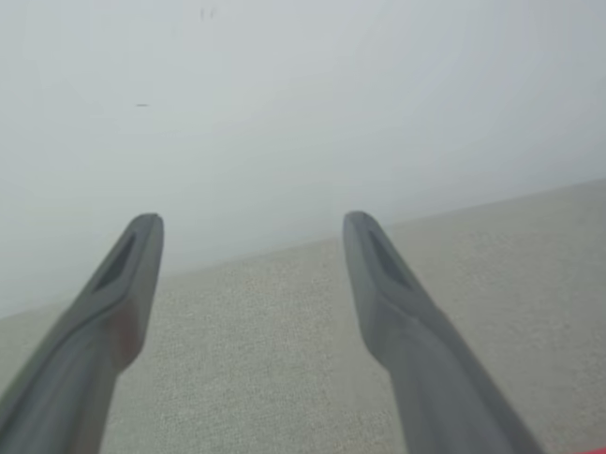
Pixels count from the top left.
How much distance separates the camera from the spot at column 391, row 2? Give it in millimeters. No need to be exact. Around 559mm.
How much distance separates the camera from the spot at column 354, row 434? Give it in millimeters. No need to be exact. Around 291mm.
How much distance separates the camera from the spot at column 219, row 99? Give it in millimeters. No need to be exact. Around 574mm.
